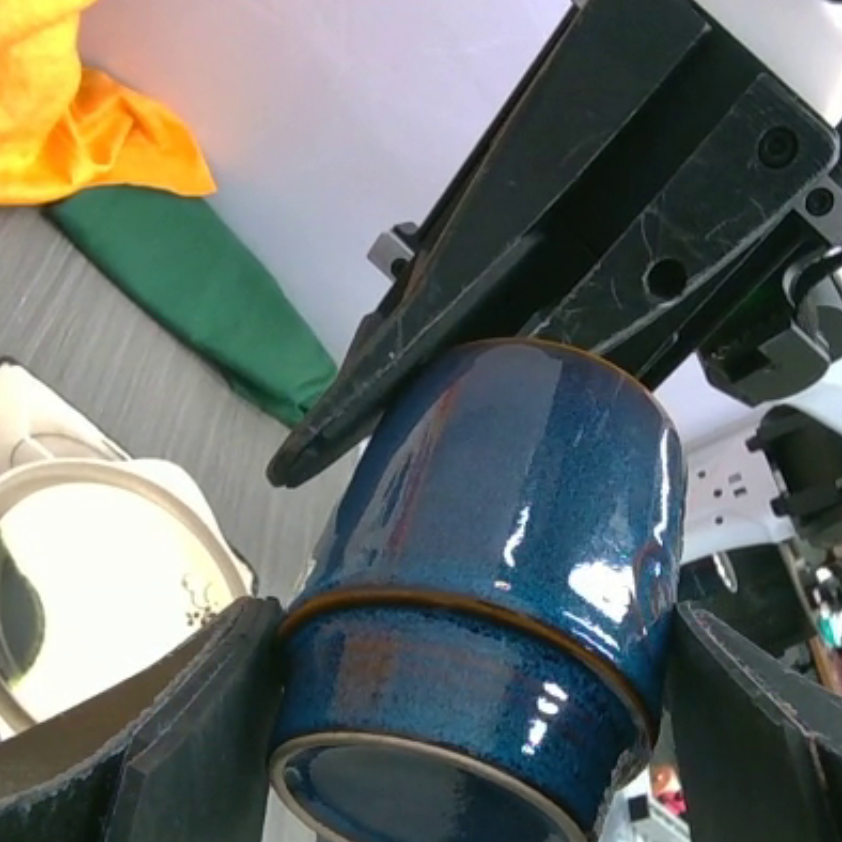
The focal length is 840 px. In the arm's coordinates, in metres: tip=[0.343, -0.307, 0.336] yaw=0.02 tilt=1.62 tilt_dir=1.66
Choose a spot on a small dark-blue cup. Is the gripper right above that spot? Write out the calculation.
Small dark-blue cup: pixel (475, 629)
Where the gripper would land: (474, 613)
Offset right in the image ≈ -0.020 m
Offset up in the image ≈ -0.024 m
Image right, in the arm's axes = (cos(yaw), sin(yaw)) = (cos(0.02), sin(0.02)) = (1.000, 0.020)
Image up, in the arm's axes = (-sin(yaw), cos(yaw)) = (-0.020, 1.000)
Move = offset right × image right + offset up × image up = -0.020 × (1.000, 0.020) + (-0.024) × (-0.020, 1.000) = (-0.020, -0.024) m
New position = tip + move = (0.343, -0.307) + (-0.020, -0.024) = (0.323, -0.331) m
Length of the move = √((-0.020)² + (-0.024)²) = 0.031 m
Lined up (within 0.02 m)? 0.031 ≥ 0.02, so no
